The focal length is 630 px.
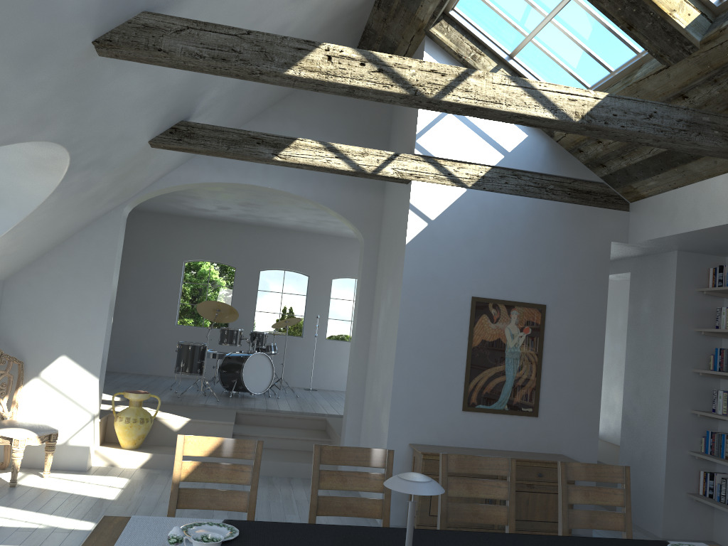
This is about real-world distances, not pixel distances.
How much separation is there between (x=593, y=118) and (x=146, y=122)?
337 centimetres

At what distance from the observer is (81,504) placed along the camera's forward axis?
5.25 m

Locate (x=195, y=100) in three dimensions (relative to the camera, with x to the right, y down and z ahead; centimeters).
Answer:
(-142, -145, 529)

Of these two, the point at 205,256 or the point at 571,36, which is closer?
the point at 571,36

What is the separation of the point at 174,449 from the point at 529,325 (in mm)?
4074

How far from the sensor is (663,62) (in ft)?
14.4

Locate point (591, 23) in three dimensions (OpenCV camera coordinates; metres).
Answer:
(1.78, -1.95, 4.92)

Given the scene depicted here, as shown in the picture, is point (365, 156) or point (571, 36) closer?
point (571, 36)

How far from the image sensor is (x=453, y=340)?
5.77 meters

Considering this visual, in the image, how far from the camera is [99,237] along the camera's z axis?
21.3 ft

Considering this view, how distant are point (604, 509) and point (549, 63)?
15.5ft

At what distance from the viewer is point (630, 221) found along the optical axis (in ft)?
20.2

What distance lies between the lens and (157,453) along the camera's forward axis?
6690mm

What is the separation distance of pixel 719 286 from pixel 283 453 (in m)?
4.97

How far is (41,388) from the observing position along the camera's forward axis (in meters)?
6.30

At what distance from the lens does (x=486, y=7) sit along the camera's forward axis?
554cm

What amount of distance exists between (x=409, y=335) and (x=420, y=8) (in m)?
2.93

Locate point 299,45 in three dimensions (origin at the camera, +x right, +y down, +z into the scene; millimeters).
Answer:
(-377, -1337, 3699)

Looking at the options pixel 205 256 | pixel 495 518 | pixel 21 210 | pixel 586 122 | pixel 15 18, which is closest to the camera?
pixel 15 18

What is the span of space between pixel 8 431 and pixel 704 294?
6677mm

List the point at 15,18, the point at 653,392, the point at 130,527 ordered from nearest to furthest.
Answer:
the point at 130,527 < the point at 15,18 < the point at 653,392

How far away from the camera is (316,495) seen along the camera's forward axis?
3.47 metres

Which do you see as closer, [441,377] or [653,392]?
[441,377]
